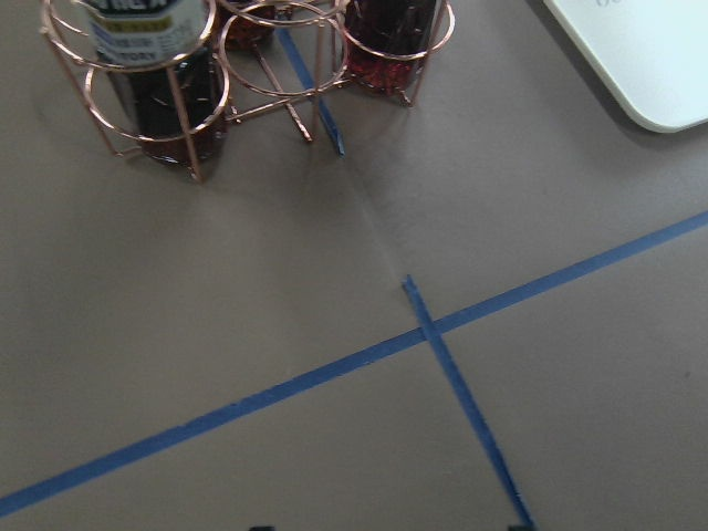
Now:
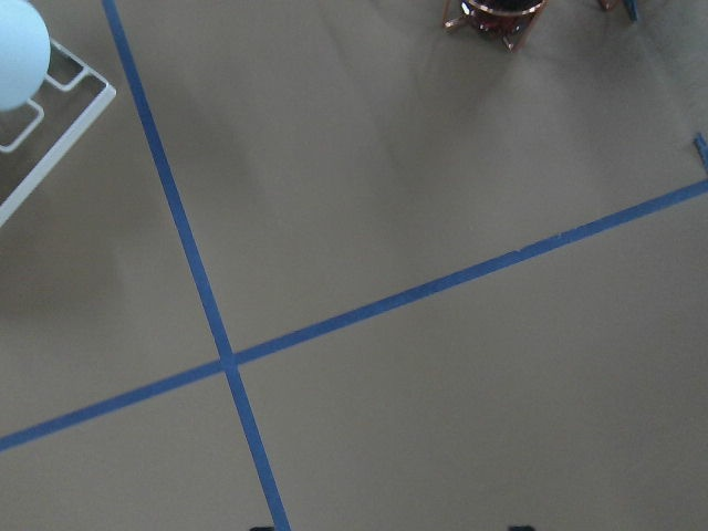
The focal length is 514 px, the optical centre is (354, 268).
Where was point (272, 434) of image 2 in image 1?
out of view
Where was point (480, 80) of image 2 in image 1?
[158, 217]
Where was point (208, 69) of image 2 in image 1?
out of view
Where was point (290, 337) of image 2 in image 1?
out of view
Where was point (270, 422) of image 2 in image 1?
out of view
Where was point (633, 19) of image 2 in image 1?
[339, 154]
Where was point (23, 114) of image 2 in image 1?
out of view
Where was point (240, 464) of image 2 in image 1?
out of view
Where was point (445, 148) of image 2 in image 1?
[103, 297]
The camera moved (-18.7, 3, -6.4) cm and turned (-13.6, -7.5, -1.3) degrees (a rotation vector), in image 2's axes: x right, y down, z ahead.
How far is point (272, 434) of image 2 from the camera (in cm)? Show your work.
In image 1: out of view, so can't triangulate
Depth ≈ 38.1 cm
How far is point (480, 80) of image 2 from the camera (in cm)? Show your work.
In image 1: (158, 217)
Lens distortion: small
Corrected for the turn = (158, 217) rotated by (13.6, 7.5, 1.3) degrees = (226, 89)
Shift in x = 226 - 480 = -254 px
Pixels from centre = 226 - 354 = -128 px
Depth = (focal length · move right - pixels from centre · move ahead) / shift = (514 · (-18.7) - (-128) · (-6.4)) / (-254) = (-9611.8 - 819.2) / (-254) = -10431 / (-254) = 41.1 cm
